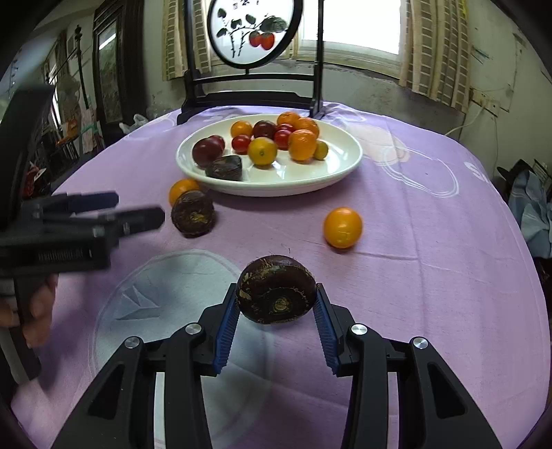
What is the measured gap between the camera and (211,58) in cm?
84.1

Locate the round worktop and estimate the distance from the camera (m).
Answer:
(431, 242), 0.182 m

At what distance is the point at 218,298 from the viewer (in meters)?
0.150

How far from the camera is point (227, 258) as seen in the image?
175 mm

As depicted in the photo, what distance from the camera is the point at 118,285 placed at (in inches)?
5.98

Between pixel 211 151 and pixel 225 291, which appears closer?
pixel 225 291

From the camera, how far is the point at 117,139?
1208 mm

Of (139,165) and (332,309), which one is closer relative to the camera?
(332,309)

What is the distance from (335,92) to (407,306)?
1.054 m

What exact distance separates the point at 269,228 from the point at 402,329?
14.5cm

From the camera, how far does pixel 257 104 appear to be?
0.437m

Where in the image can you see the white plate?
(345, 162)

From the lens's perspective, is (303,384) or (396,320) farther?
(396,320)

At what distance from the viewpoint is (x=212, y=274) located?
164 millimetres

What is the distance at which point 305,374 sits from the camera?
0.112 metres

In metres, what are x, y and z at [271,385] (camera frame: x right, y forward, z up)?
(-0.004, 0.108, -0.093)

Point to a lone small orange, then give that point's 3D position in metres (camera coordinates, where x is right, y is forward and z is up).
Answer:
(342, 227), at (0.053, 0.166, 0.006)

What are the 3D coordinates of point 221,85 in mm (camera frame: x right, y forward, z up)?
(-325, 986, 874)

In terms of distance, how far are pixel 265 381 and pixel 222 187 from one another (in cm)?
16.7

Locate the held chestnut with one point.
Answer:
(276, 290)

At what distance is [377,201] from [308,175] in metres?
0.089
